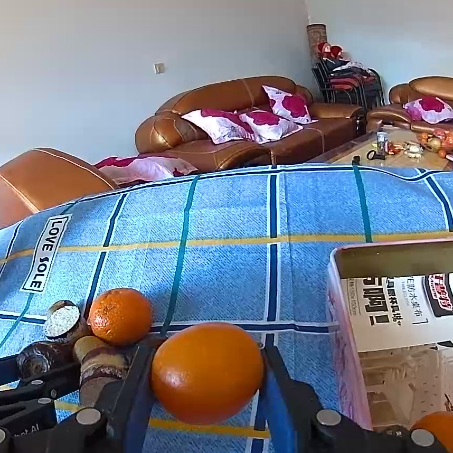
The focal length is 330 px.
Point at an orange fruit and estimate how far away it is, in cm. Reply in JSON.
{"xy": [208, 368], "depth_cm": 10.1}
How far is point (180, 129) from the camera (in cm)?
215.6
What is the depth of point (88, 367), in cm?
17.7
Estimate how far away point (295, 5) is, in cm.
295.5
